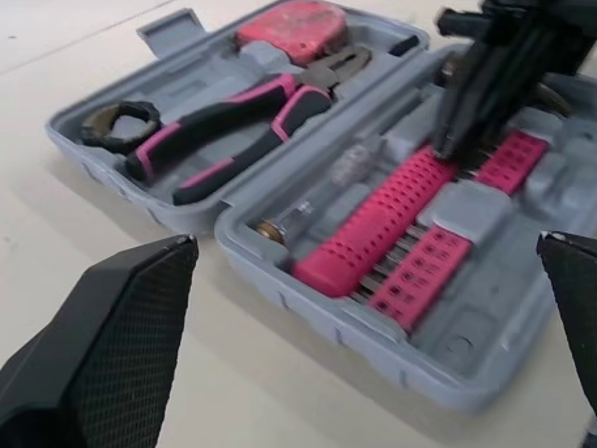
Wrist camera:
Is point x=282, y=342 nearer the camera than point x=162, y=304, or is it the reverse?
A: point x=282, y=342 B: point x=162, y=304
Answer: B
Can you tell if the black tape roll near x=120, y=124 is closer to the camera than the pink bit rack near x=430, y=274?
A: Yes B: No
Answer: B
Please give distance of the pink tape measure near x=294, y=29 from the pink-and-black pliers near x=204, y=131.
A: 20.7 centimeters B: 10.7 centimeters
Answer: B
How far from the camera would you say the pink-and-black pliers near x=204, y=131 is?
A: 39.6 centimeters B: 25.3 centimeters C: 16.2 centimeters D: 61.8 centimeters
Answer: B
Guess how far the pink tape measure near x=294, y=29 is from the lens.
A: 31.7 centimeters B: 56.3 centimeters
Answer: A
Where along the depth axis is point x=346, y=79, counting from the camera?
A: 27.7 centimeters B: 57.4 centimeters
Answer: A
How much further from the lens than point x=101, y=331 is point x=446, y=197?
A: 13.8 centimeters B: 26.0 centimeters
Answer: A
What's the distance to point x=220, y=52 from the camera position?
A: 31.5 centimeters B: 67.4 centimeters
Answer: A
